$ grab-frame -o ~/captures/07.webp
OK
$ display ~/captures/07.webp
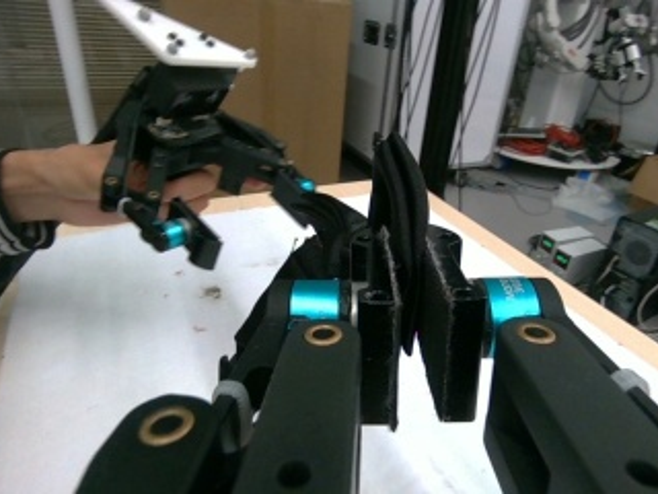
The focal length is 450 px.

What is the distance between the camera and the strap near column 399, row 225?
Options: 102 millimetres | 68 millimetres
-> 102 millimetres
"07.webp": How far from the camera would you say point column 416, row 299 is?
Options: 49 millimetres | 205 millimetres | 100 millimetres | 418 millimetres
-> 100 millimetres
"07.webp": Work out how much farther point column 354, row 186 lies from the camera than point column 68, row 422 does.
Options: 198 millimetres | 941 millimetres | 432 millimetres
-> 432 millimetres
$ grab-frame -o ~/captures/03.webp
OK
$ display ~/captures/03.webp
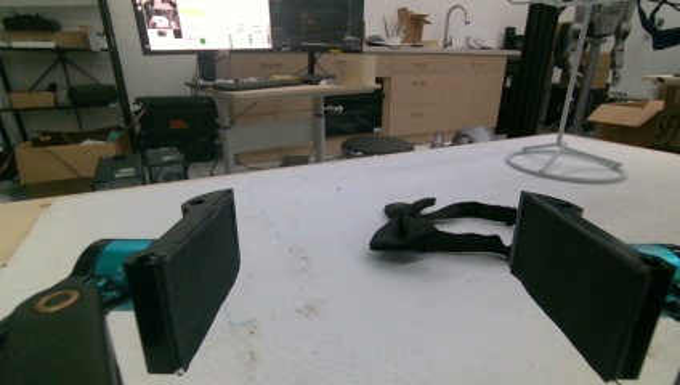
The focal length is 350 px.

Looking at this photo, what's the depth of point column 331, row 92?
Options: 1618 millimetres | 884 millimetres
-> 1618 millimetres
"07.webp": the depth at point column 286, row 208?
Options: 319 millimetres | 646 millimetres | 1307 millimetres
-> 319 millimetres
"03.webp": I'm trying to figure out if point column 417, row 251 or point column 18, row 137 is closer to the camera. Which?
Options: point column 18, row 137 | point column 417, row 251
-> point column 417, row 251
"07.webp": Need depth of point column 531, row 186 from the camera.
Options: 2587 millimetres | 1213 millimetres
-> 2587 millimetres
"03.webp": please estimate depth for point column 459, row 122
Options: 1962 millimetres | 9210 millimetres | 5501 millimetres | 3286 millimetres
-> 3286 millimetres
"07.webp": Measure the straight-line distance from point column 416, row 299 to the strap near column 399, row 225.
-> 17 millimetres
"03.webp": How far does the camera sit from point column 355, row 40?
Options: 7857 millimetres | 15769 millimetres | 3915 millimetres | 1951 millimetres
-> 1951 millimetres
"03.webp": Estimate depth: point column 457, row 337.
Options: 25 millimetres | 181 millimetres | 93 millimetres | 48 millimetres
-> 181 millimetres
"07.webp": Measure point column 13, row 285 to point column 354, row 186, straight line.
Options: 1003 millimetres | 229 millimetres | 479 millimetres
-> 479 millimetres
